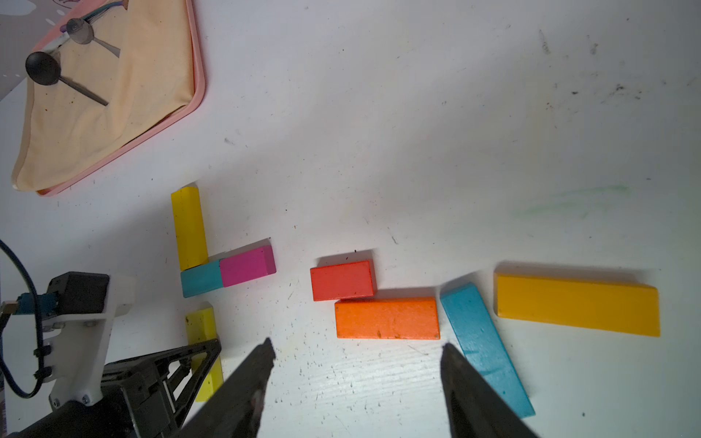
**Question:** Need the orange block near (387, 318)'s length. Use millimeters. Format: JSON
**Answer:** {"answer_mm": 88}

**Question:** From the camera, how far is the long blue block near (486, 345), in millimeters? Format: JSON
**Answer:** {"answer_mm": 188}

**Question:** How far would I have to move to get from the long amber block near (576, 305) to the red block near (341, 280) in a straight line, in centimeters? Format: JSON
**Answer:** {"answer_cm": 17.3}

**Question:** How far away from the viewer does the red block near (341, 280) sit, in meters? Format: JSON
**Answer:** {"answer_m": 0.225}

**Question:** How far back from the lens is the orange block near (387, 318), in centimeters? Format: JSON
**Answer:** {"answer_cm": 21.1}

